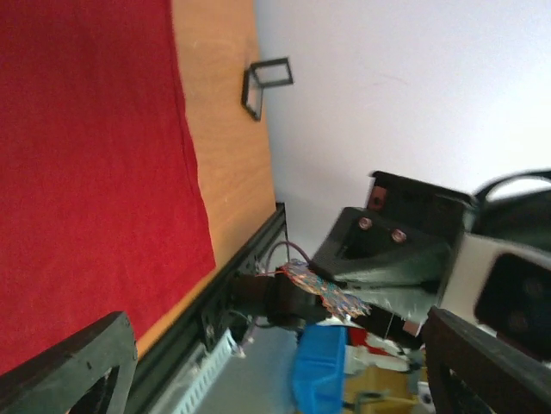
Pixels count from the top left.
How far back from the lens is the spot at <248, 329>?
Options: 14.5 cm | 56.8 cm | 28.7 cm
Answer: 56.8 cm
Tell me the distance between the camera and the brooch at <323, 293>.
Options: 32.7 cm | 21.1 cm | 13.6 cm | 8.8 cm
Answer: 13.6 cm
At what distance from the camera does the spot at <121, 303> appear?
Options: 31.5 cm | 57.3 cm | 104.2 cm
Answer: 31.5 cm
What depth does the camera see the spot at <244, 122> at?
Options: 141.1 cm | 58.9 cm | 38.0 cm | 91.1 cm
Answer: 58.9 cm
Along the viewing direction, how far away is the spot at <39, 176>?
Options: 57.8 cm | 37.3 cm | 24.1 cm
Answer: 24.1 cm
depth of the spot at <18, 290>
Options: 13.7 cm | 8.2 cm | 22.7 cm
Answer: 22.7 cm
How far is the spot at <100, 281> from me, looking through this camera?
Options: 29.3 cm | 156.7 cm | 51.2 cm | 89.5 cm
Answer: 29.3 cm
